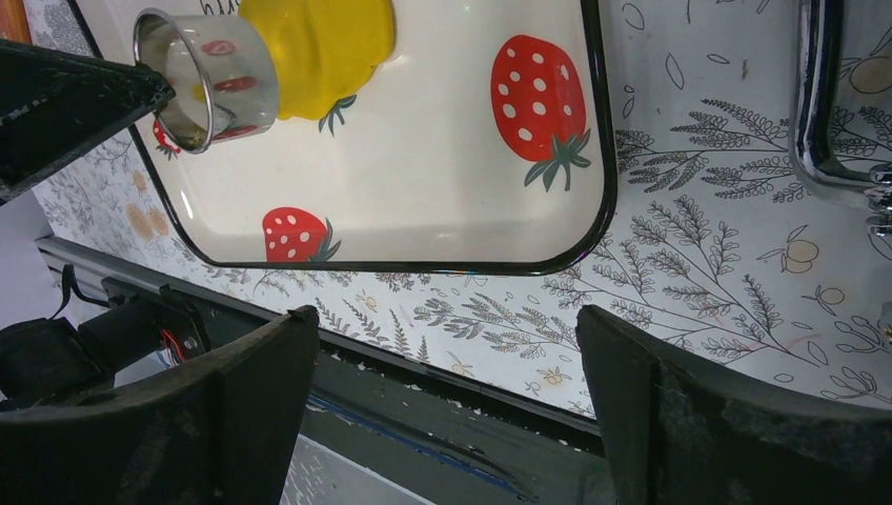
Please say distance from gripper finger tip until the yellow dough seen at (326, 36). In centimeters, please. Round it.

16 cm.

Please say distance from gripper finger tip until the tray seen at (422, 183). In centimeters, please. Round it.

11 cm.

